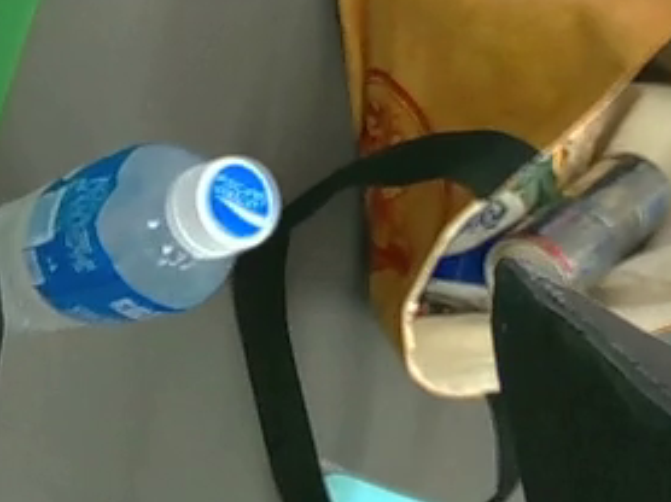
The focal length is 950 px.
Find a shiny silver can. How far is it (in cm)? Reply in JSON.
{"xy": [614, 208], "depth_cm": 54.6}
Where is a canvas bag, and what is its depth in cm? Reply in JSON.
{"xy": [496, 44], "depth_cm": 45.5}
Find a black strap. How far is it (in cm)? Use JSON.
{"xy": [479, 160], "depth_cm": 39.7}
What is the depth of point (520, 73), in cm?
44.1
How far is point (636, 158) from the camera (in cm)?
58.5
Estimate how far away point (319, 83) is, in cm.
60.3
